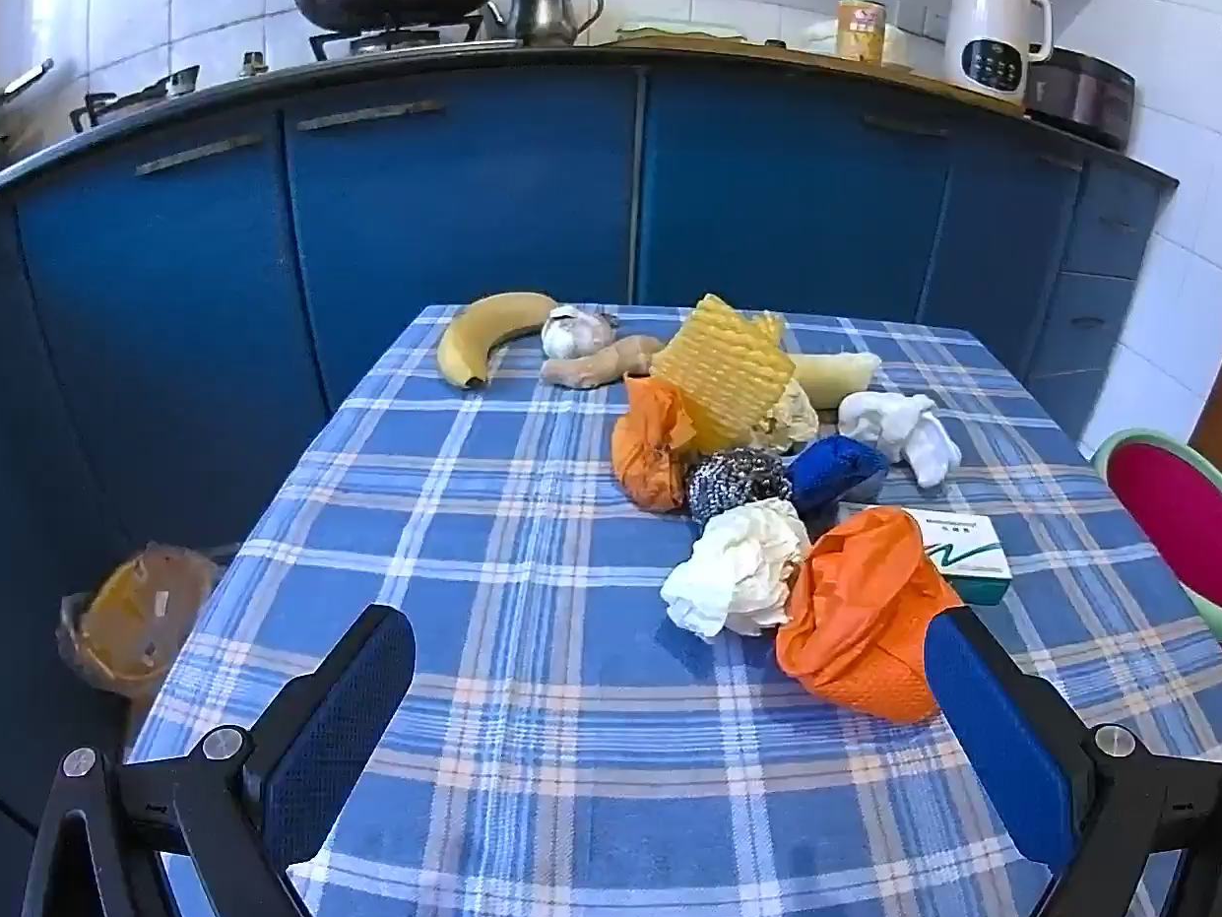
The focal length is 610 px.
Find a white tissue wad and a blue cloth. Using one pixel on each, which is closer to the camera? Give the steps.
White tissue wad: pixel (735, 581), depth ≈ 22.0 cm
Blue cloth: pixel (603, 821), depth ≈ 18.0 cm
Compare the depths: 18.0 < 22.0
Closer to the camera: blue cloth
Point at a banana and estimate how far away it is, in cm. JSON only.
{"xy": [510, 314], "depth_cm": 47.6}
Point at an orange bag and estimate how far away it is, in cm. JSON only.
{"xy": [866, 599], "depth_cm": 20.7}
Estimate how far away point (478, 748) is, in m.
0.20
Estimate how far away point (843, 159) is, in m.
0.70
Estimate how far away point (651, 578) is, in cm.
28.1
